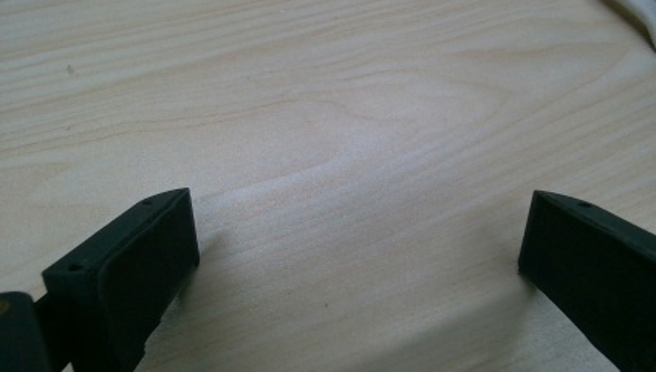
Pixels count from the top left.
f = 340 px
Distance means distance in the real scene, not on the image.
What is the Euclidean distance between the spot at pixel column 263, row 216 and the spot at pixel column 370, row 25? Spell it out. Answer: Nine centimetres
Camera distance of the spot at pixel column 160, row 185? Spell it out. Answer: Eleven centimetres
In this image, which is closer: the spot at pixel column 596, row 273 or the spot at pixel column 62, row 17? Answer: The spot at pixel column 596, row 273
Please report the distance between the lens and the spot at pixel column 271, row 208. Spell it out. Answer: Eleven centimetres
